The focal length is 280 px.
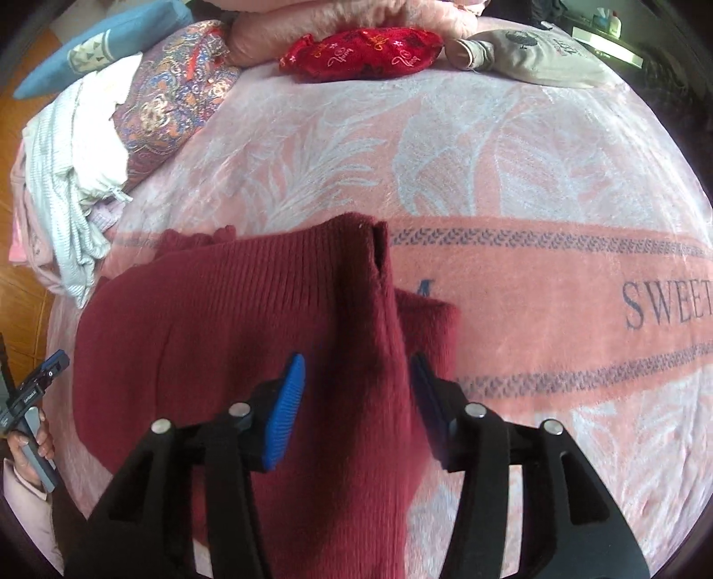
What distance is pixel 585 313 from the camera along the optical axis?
15.2cm

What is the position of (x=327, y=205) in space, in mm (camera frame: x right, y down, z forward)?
(-28, -81, 244)

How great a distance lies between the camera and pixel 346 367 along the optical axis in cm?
15.2

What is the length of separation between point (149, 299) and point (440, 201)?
28.8cm

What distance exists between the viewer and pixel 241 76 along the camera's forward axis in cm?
47.8

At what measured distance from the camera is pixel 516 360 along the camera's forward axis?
0.157m

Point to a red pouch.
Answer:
[361,48]

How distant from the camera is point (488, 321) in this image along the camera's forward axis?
17.1 cm

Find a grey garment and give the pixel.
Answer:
(534,53)

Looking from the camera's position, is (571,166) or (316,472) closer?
(316,472)

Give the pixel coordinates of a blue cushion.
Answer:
[103, 45]

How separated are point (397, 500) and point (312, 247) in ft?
0.560

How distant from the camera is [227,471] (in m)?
0.051

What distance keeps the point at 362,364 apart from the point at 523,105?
347 mm

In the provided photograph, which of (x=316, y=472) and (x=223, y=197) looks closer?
(x=316, y=472)

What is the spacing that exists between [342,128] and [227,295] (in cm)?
22.9

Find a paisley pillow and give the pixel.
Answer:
[178, 80]

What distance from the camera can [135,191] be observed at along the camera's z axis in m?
0.406

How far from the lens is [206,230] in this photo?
0.921 feet

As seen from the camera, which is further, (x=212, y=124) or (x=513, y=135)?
(x=212, y=124)

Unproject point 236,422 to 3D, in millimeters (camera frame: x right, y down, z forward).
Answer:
(-36, 39, 69)
